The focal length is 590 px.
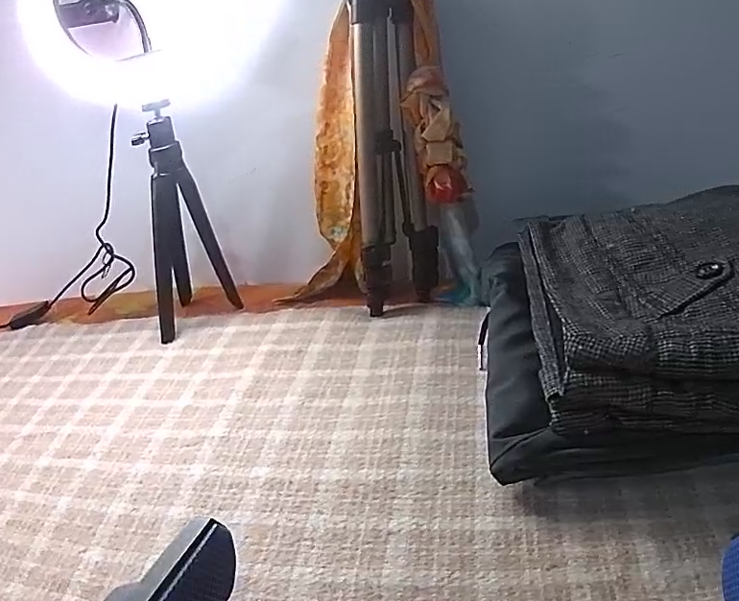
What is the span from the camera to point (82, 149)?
0.614 m

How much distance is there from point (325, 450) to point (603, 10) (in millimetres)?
459

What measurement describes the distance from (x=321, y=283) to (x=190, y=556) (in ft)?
1.677

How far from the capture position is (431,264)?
1.855ft

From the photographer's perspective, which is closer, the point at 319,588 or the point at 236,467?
the point at 319,588

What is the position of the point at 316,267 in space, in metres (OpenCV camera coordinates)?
(-0.057, -0.035, 0.627)

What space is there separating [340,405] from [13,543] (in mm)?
271

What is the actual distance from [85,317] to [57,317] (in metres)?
0.050

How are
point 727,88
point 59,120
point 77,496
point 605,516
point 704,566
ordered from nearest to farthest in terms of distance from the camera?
point 704,566 < point 605,516 < point 77,496 < point 727,88 < point 59,120

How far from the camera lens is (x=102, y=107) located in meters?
0.588

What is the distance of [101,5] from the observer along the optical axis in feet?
1.514

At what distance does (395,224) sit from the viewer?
1.785 feet

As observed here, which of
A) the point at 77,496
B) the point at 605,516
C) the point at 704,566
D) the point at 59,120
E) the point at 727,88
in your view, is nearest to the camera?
the point at 704,566

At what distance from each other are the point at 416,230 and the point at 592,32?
0.257 metres

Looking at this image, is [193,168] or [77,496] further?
[193,168]

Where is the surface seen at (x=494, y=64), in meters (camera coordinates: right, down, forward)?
(0.112, -0.226, 0.526)

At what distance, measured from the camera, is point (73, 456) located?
419 mm

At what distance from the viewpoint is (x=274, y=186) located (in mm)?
590

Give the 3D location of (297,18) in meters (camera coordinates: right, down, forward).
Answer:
(-0.074, -0.259, 0.504)

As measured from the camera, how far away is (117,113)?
0.588m

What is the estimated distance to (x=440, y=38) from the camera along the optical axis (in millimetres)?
518

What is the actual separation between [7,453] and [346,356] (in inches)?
12.36
